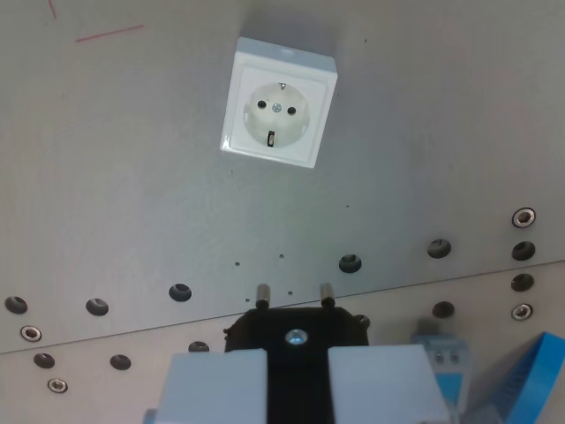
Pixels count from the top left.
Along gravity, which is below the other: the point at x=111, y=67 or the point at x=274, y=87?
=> The point at x=111, y=67
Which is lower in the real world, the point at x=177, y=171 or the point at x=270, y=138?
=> The point at x=177, y=171
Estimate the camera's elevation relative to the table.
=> 361 mm
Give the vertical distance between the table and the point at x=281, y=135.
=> 40 mm
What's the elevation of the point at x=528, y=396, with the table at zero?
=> 31 mm
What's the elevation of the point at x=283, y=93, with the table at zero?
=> 38 mm
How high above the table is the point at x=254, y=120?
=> 38 mm
